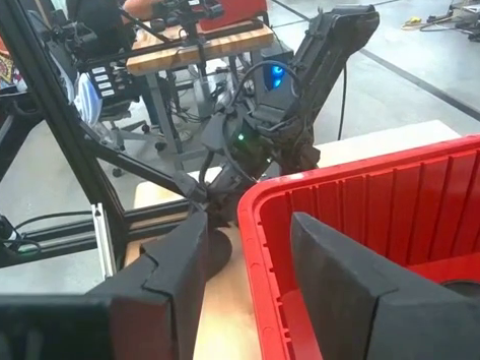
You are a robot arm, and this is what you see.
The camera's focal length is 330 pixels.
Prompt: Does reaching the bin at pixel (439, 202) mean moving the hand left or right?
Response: Right

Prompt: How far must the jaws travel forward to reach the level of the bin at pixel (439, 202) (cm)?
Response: 28.2 cm

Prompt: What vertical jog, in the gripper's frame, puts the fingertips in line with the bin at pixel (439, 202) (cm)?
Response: Down 12.2 cm

